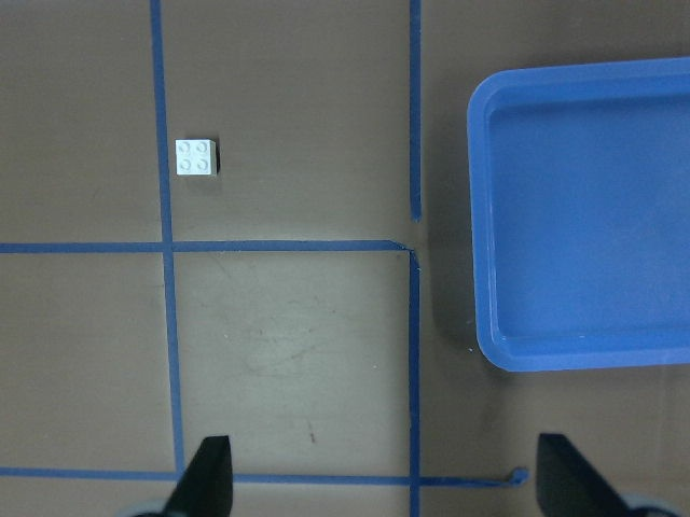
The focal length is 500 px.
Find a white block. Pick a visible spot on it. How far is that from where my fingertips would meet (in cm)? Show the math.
Where the fingertips would meet: pixel (386, 439), depth ≈ 16.0 cm
White block: pixel (195, 155), depth ≈ 46.8 cm
Ahead = object depth - fingertip depth = 46.8 - 16.0 = 30.8 cm
Right of the fingertips ≈ -15.5 cm
Down from the fingertips ≈ -15.6 cm
Straight-line distance = √(ahead² + right² + down²) = √(30.8² + (-15.5)² + (-15.6)²) = 37.8 cm
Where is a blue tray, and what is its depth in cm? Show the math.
Position in the image: (580, 148)
Edges: (577, 66), (591, 367)
Apparent size = √((591 - 577)² + (367 - 66)²) = 301 px
Real size ≈ 26.2 cm
Depth = focal length × real size / apparent size = 500 × 26.2 / 301 = 43.5 cm
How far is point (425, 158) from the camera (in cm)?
46.6
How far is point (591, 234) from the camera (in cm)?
46.5
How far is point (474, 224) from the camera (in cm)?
43.9
